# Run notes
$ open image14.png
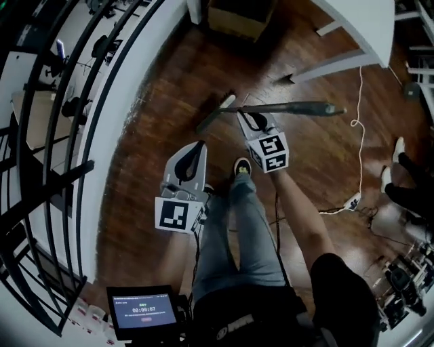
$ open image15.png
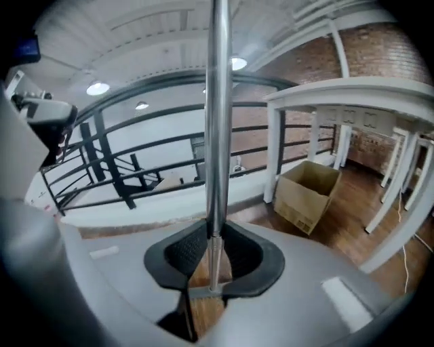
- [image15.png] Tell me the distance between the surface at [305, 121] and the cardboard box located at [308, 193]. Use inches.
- Roughly 83.1 in
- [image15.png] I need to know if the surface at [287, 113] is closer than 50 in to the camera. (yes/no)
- No
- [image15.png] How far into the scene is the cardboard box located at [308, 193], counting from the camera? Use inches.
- Roughly 14.7 in
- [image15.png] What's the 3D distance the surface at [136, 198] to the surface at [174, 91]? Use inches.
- Roughly 209.0 in
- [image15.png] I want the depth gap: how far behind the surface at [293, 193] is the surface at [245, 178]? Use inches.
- Roughly 17.0 in
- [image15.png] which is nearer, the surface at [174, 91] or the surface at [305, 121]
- The surface at [305, 121]
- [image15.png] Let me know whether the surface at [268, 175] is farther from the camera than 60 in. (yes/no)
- No
